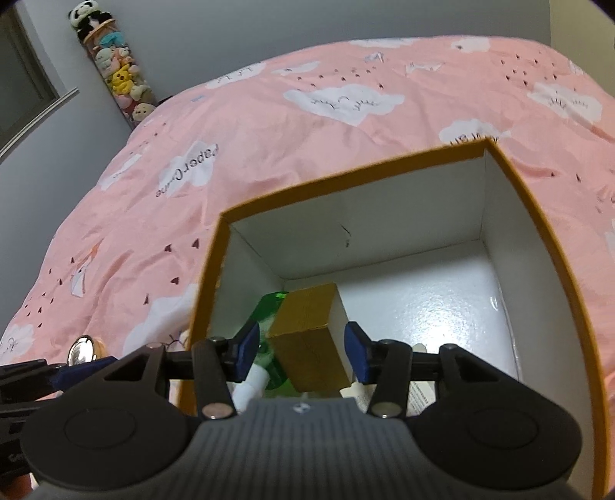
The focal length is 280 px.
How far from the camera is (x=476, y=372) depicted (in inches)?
2.75

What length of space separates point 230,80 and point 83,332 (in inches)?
37.57

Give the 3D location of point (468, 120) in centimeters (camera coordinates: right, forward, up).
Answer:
(29.5, 40.7, 24.6)

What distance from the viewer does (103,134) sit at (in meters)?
1.467

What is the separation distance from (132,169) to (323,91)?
1.540 ft

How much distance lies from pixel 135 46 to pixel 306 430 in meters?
2.279

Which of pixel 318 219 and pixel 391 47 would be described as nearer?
pixel 318 219

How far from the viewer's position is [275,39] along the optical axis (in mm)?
1434

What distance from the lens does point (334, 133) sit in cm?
43.2

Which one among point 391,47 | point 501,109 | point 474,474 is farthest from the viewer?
point 391,47

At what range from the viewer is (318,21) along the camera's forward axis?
1332 millimetres

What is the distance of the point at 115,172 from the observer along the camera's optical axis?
67.4cm

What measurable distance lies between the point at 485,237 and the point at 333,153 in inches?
10.39

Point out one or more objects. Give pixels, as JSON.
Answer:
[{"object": "brown carton", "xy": [308, 339]}, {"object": "white tube", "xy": [250, 385]}]

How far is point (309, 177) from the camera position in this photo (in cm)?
39.0

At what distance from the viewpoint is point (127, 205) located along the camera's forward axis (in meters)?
0.527

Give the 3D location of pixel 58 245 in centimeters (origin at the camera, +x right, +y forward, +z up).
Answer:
(-63.3, 54.8, 3.5)

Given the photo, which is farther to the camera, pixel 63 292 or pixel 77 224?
pixel 77 224
